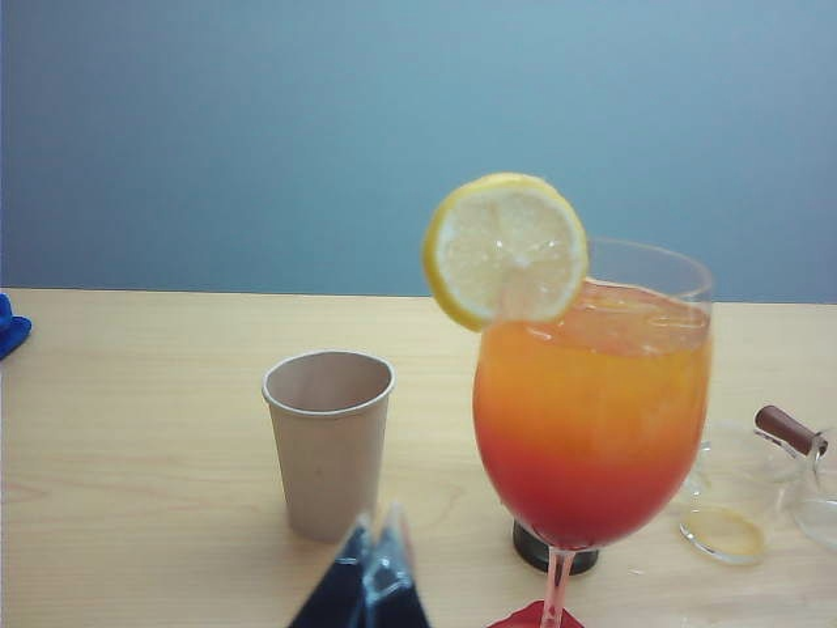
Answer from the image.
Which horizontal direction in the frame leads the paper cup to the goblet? Right
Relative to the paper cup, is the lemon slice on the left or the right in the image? Right
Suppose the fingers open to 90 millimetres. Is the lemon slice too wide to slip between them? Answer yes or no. No
